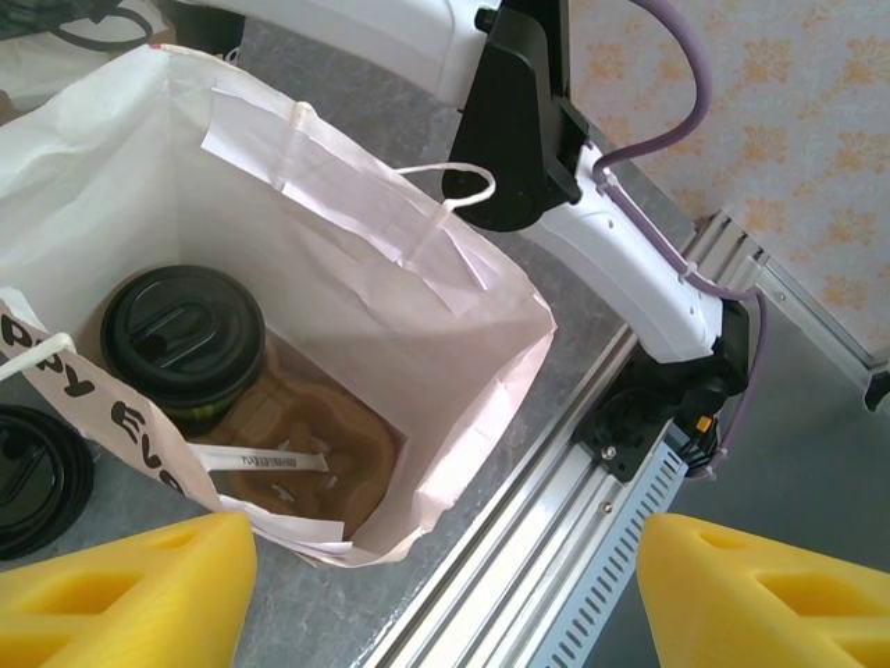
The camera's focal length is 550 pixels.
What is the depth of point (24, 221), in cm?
21.4
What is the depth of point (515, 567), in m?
0.458
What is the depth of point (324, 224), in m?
0.275
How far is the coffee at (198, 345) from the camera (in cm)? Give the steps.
Actual size ≈ 9.0 cm
Edges: (124, 286), (248, 385)
Size in the image = √((248 - 124)² + (385 - 286)²) = 159 px
Distance = focal length · actual size / size in the image = 550 · 9.0 / 159 = 31.1 cm
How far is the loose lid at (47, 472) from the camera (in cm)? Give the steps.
Actual size ≈ 7.7 cm
Edges: (47, 415), (47, 544)
Size in the image = 544 - 415 = 129 px
Distance = focal length · actual size / size in the image = 550 · 7.7 / 129 = 32.8 cm
